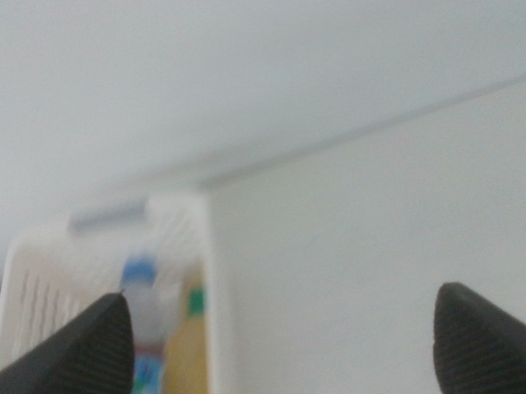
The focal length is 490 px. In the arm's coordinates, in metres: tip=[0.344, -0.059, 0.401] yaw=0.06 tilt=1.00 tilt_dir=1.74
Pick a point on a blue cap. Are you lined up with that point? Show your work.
Blue cap: at (138, 269)
Going straight down, the gripper lands: below the picture
Error right in the picture ≈ -0.212 m
Error up in the picture ≈ 0.205 m
Picture right, in the arm's axes = (cos(yaw), sin(yaw)) = (cos(0.06), sin(0.06)) = (0.998, 0.060)
Picture up, in the arm's axes = (-sin(yaw), cos(yaw)) = (-0.060, 0.998)
Move = error right × picture right + error up × picture up = -0.212 × (0.998, 0.060) + 0.205 × (-0.060, 0.998) = (-0.224, 0.192) m
New position = tip + move = (0.344, -0.059) + (-0.224, 0.192) = (0.120, 0.133) m
Length of the move = √((-0.224)² + 0.192²) = 0.295 m
Lined up (within 0.02 m)? 0.295 ≥ 0.02, so no
